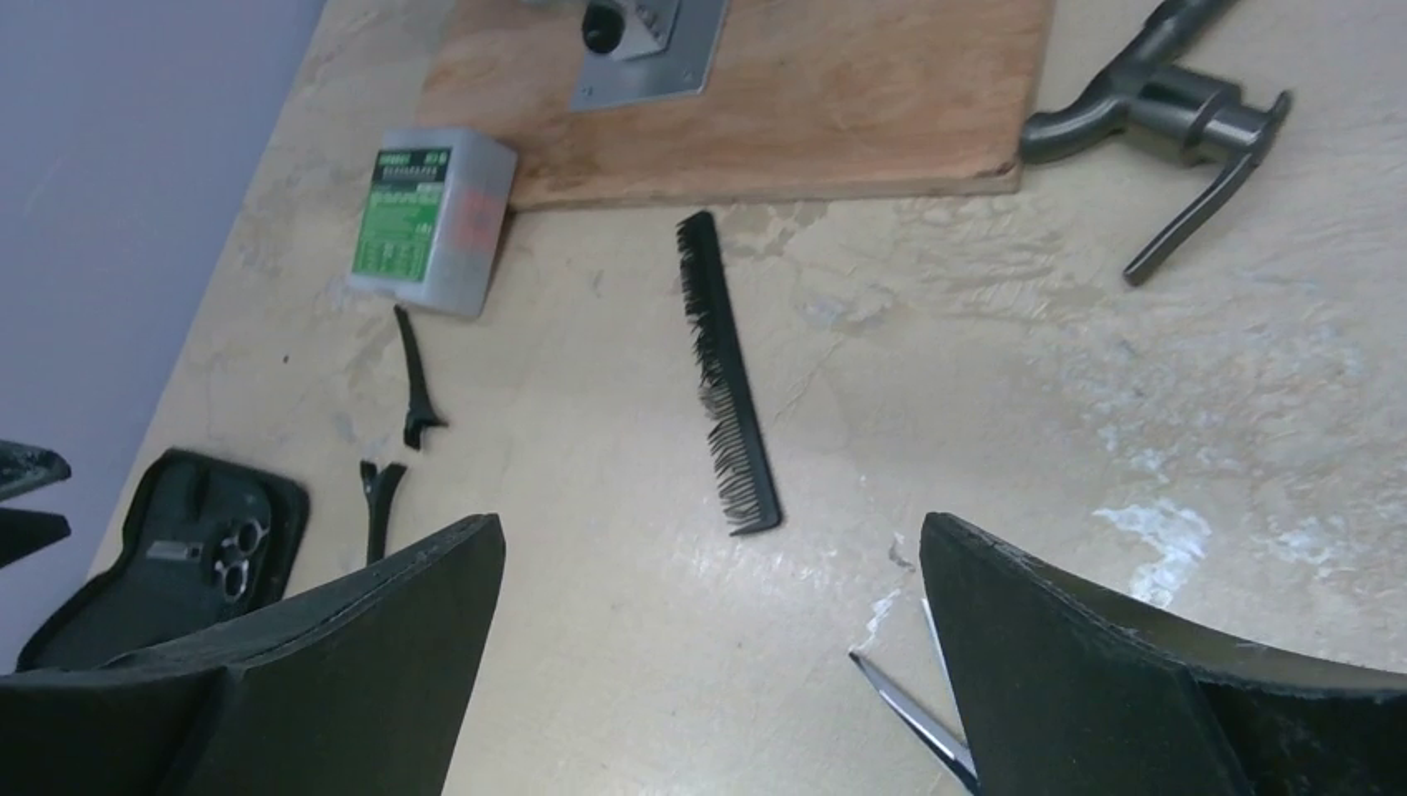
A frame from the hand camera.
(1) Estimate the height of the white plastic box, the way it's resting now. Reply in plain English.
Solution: The white plastic box rises 5.8cm from the tabletop.
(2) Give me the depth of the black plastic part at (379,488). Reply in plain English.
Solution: From the lens, the black plastic part at (379,488) is about 43.1cm away.
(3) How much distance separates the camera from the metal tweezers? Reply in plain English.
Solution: The metal tweezers appears at a camera distance of 25.1cm.
